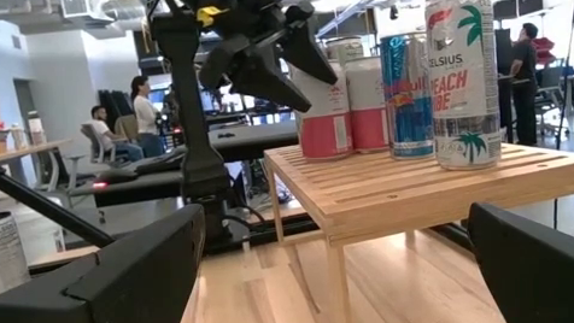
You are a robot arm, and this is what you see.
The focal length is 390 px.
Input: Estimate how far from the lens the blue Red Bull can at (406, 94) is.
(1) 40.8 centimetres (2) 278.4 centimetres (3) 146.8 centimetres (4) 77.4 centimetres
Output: 1
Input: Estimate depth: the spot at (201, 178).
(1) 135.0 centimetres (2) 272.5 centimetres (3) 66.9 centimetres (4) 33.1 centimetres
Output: 3
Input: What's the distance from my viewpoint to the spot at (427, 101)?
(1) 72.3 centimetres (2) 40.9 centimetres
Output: 2
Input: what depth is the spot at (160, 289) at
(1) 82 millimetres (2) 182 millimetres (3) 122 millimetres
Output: 1
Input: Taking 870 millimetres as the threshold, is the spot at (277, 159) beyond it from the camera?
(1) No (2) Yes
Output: 1
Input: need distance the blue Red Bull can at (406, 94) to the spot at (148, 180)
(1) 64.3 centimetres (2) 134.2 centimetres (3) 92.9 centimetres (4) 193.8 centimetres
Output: 3
